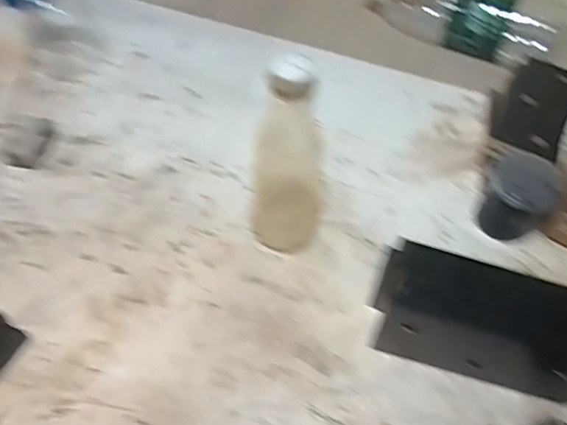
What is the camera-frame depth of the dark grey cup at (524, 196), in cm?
62.3
